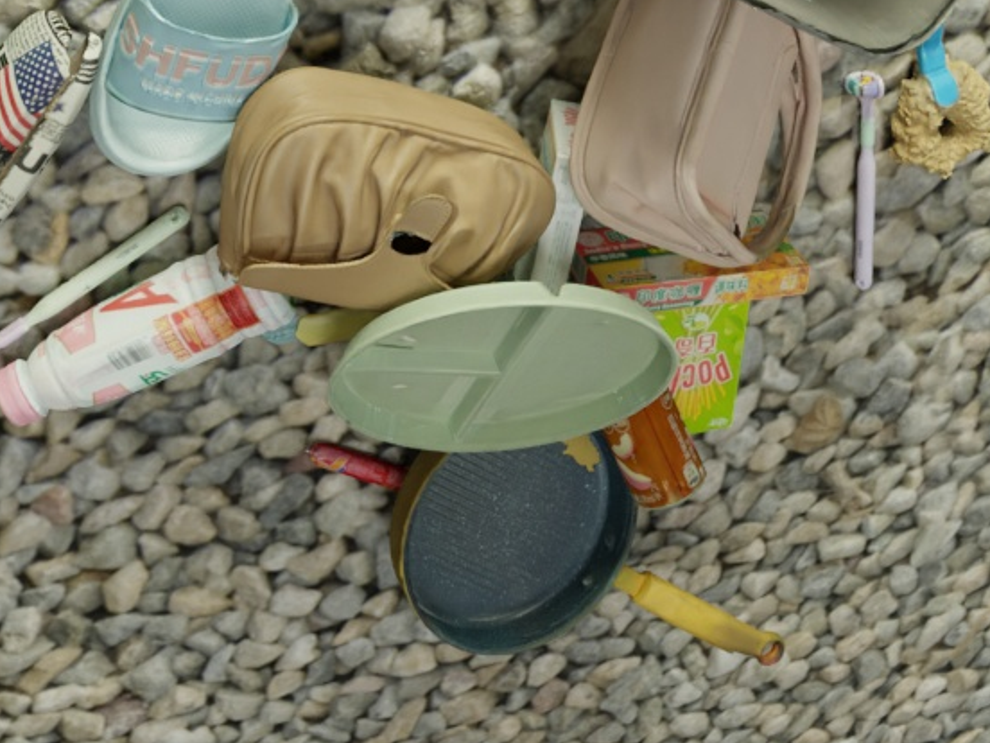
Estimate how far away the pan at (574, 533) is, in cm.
125.6
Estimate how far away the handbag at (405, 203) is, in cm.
100.6
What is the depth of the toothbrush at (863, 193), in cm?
120.5
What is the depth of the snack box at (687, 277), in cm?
115.6
